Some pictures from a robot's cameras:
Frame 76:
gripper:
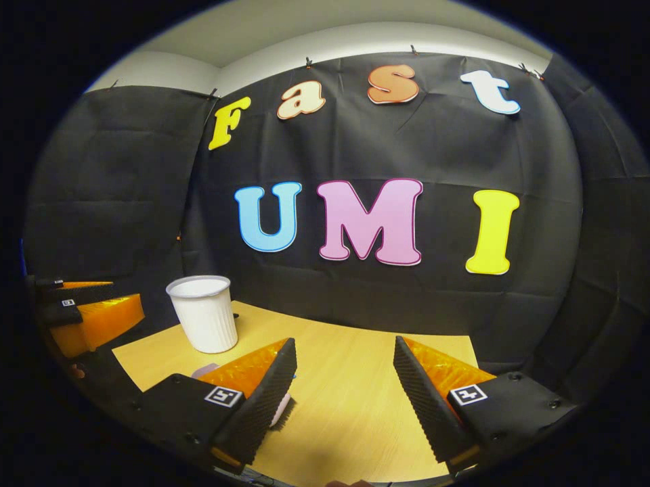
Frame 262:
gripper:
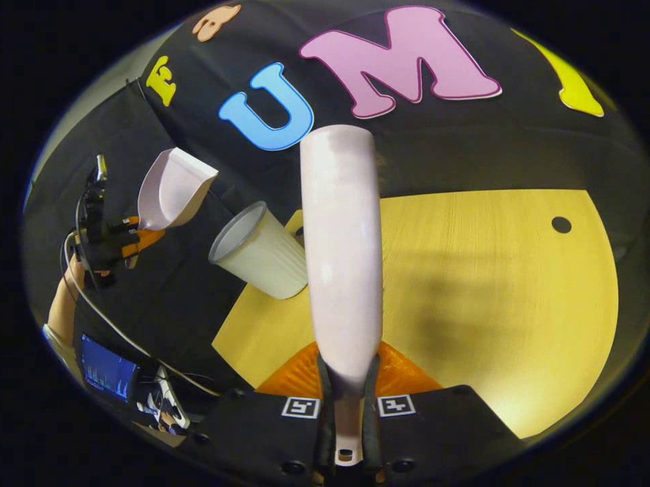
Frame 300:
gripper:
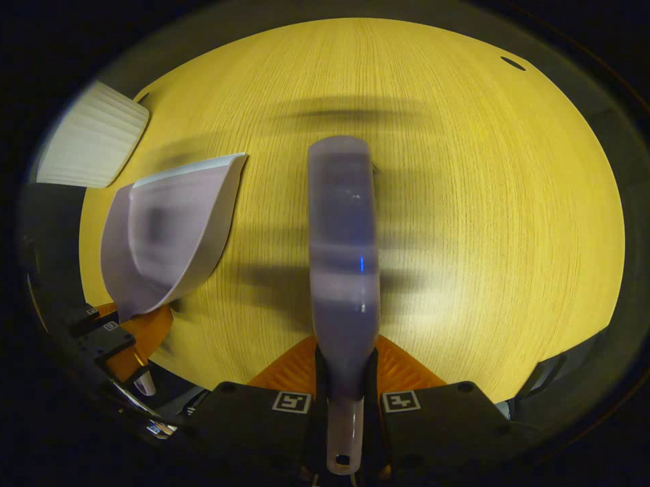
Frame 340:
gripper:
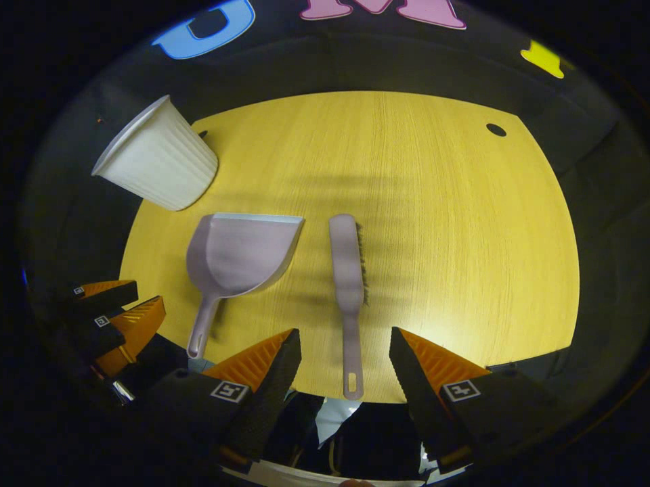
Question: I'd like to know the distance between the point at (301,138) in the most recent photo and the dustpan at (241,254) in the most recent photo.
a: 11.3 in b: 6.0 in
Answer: a

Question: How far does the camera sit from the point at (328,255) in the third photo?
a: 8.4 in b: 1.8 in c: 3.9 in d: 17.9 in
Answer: c

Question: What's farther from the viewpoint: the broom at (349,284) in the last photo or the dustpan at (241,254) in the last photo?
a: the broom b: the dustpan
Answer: b

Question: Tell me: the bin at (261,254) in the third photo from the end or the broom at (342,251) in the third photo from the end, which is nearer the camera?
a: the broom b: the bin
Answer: a

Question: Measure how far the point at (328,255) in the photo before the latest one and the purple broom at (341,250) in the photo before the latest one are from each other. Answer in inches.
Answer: 0.3 in

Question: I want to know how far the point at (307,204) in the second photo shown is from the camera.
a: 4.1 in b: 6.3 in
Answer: a

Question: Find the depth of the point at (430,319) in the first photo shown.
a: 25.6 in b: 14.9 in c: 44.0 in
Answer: a

